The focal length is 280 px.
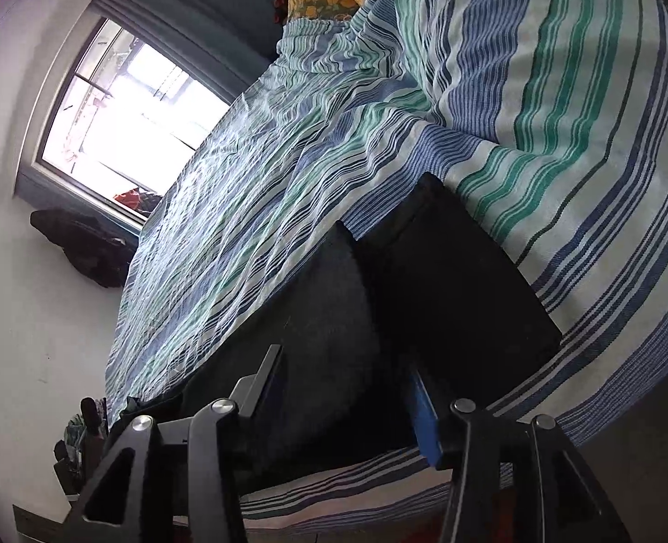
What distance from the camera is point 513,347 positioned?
0.101 meters

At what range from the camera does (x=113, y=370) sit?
0.839 metres

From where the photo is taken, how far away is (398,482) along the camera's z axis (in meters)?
0.118

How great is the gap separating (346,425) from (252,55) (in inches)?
94.93

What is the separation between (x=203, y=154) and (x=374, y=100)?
51.73 inches

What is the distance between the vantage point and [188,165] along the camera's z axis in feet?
4.705

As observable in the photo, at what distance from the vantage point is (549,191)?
0.105 m

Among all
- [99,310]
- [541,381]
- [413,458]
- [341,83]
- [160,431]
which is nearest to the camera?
[160,431]

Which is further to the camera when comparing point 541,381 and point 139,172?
point 139,172

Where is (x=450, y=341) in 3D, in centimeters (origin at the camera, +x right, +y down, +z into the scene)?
(5.4, 3.2, 12.1)

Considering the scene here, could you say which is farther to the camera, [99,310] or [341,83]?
[99,310]

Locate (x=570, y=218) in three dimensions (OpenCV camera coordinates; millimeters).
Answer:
(108, -26, 95)

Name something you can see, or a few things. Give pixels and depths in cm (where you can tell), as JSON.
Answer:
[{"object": "pants", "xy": [451, 294], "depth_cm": 12.7}, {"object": "window", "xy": [119, 114]}]

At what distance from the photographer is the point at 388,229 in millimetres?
164

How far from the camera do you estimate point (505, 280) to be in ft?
0.367

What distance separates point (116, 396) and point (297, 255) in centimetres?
101.2

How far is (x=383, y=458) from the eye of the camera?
127mm

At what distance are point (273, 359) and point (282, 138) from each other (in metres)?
0.489
